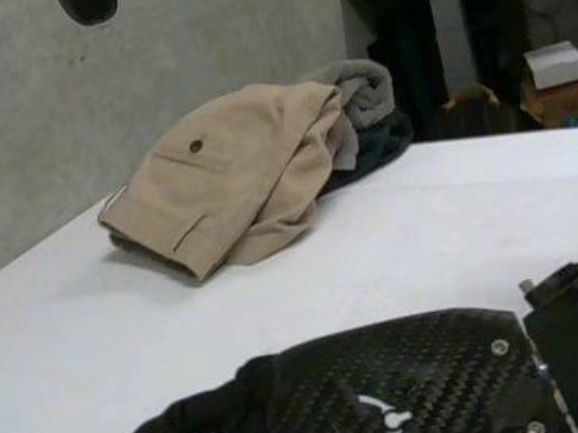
1. Find the depth of pixel 304,238. Answer in meters. Leave out the unit.
0.626
2. Measure the straight-line distance from pixel 5,123 to pixel 241,251. Answer in meters. Leave out the unit.
0.429
3. Camera-to-pixel 5,123 range in meters? Leave out the unit.
0.841
4. Which is further off, pixel 400,32 or pixel 241,251?
pixel 400,32
